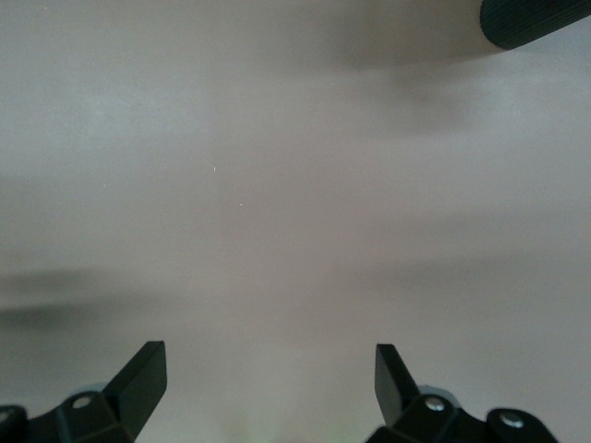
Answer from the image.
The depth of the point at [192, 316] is 59.3 cm.
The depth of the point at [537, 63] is 52.2 cm.
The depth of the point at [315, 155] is 54.3 cm.
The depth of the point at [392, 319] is 60.0 cm.
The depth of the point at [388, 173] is 55.1 cm.
